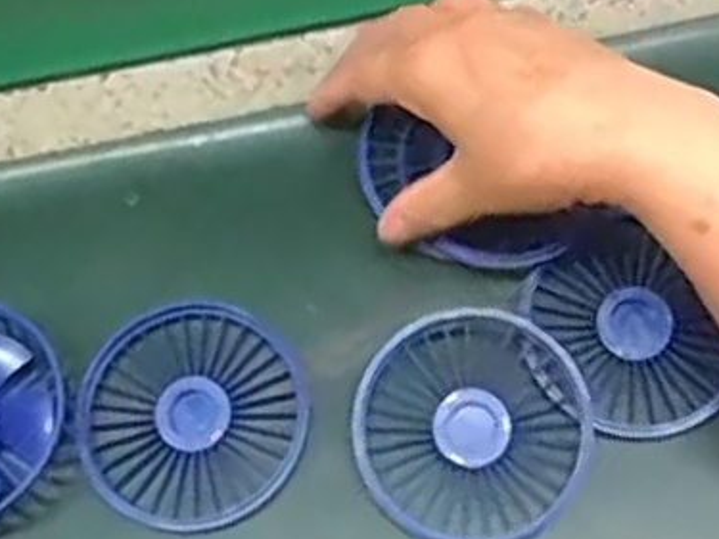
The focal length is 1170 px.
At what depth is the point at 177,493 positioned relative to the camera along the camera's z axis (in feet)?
1.463

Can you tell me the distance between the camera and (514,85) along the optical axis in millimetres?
398

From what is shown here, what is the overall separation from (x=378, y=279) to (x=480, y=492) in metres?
0.094

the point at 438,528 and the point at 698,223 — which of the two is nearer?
the point at 698,223

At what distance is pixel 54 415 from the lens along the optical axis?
448 mm

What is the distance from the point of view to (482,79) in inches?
15.87

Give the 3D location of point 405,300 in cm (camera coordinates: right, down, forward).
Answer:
(1.9, 1.2, 47.5)

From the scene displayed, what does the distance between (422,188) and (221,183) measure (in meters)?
0.097

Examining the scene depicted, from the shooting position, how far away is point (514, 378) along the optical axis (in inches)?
18.16

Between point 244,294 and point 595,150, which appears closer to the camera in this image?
point 595,150

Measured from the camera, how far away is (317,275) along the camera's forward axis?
48.2 centimetres

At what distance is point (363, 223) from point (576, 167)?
0.122m

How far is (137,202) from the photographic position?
1.612 ft

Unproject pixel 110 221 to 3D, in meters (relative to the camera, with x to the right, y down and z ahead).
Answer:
(-0.105, -0.020, 0.491)

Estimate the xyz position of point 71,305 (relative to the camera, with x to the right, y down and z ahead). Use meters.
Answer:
(-0.118, 0.015, 0.482)

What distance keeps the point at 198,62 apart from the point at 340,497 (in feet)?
0.662

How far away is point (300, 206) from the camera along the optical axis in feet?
1.600

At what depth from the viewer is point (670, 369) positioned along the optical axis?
0.459 m

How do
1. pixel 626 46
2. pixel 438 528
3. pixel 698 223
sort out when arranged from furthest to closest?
pixel 626 46 > pixel 438 528 > pixel 698 223

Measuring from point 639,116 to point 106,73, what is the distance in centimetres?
24.7

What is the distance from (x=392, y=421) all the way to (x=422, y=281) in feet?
0.195

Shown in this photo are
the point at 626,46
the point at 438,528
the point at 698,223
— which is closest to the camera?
the point at 698,223

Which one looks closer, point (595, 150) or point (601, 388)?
point (595, 150)
